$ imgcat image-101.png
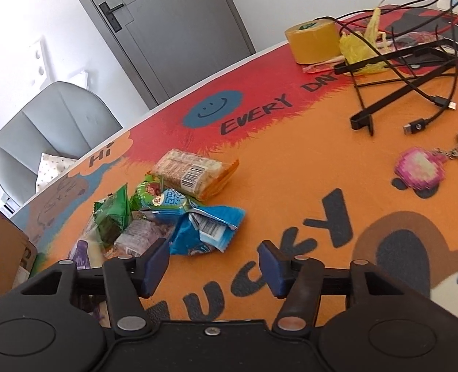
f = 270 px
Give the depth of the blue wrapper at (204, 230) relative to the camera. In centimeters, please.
18.6
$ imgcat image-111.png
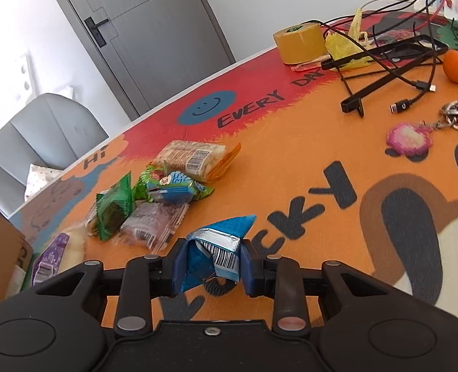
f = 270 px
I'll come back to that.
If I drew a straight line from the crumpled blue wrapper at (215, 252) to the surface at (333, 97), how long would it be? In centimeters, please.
23.9
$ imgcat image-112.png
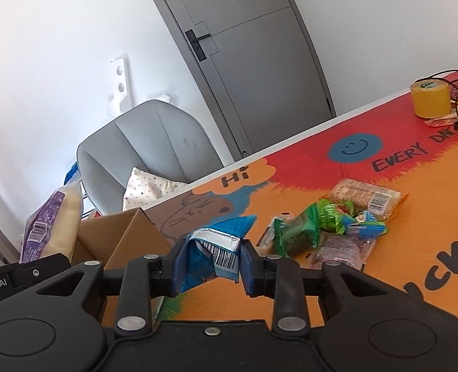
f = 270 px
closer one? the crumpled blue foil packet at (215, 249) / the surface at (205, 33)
crumpled blue foil packet at (215, 249)
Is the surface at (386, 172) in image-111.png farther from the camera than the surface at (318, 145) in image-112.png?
no
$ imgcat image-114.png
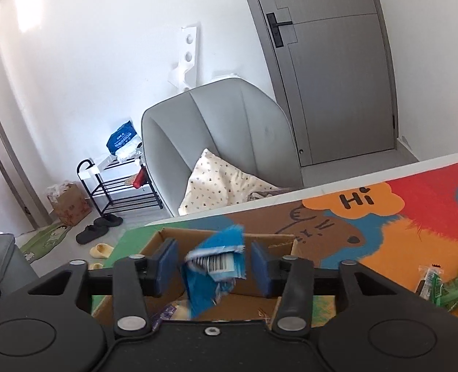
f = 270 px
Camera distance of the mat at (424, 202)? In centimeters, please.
33.7
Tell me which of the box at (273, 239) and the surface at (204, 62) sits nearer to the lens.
box at (273, 239)
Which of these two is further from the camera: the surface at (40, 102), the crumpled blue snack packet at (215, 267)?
surface at (40, 102)
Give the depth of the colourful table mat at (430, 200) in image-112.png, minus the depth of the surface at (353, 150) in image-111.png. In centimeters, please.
3.8
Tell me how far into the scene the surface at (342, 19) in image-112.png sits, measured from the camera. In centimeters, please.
112.7
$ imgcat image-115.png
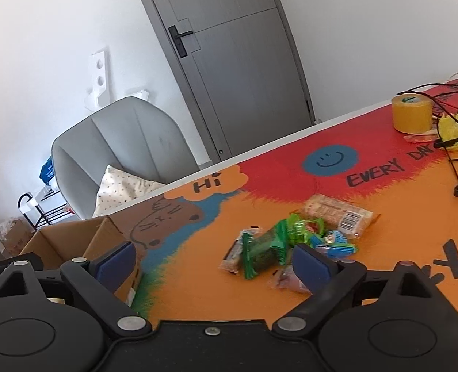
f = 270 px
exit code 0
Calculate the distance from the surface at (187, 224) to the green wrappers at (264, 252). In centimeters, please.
16.9
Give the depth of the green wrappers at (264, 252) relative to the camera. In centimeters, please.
27.5
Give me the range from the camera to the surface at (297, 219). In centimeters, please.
31.4
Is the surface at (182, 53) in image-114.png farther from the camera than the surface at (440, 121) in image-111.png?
yes
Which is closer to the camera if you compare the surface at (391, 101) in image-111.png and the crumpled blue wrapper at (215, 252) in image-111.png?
crumpled blue wrapper at (215, 252) in image-111.png
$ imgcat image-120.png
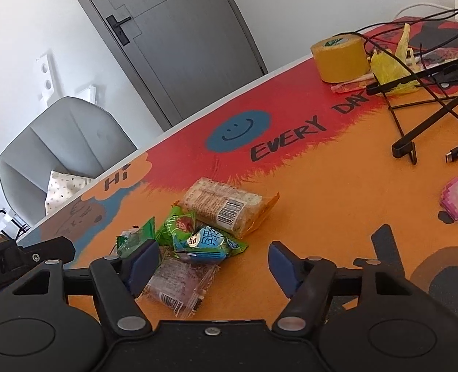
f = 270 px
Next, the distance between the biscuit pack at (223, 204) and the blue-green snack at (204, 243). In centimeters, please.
4.4
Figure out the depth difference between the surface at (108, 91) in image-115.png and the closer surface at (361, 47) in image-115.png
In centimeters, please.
61.6
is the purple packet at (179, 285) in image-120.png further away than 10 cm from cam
yes
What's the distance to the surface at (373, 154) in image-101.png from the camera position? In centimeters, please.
20.4
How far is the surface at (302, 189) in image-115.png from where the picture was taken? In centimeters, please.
38.3
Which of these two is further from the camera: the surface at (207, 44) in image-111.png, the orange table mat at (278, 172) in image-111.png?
surface at (207, 44) in image-111.png
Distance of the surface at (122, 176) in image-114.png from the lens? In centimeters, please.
212.0
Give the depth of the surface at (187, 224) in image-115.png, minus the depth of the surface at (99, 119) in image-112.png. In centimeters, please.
-140.0
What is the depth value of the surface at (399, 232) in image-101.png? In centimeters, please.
15.2
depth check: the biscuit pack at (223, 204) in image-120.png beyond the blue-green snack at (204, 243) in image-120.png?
yes
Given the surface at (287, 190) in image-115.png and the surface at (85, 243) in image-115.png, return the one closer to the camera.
surface at (85, 243) in image-115.png
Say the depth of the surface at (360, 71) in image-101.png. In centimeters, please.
28.5
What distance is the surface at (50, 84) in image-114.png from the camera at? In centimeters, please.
180.8
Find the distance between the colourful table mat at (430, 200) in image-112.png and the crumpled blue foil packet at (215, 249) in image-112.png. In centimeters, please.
27.1
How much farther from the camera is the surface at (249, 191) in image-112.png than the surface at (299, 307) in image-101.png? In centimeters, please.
37.4
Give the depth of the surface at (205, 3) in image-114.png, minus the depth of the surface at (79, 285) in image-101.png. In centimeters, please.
136.9
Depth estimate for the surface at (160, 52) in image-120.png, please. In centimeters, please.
158.9
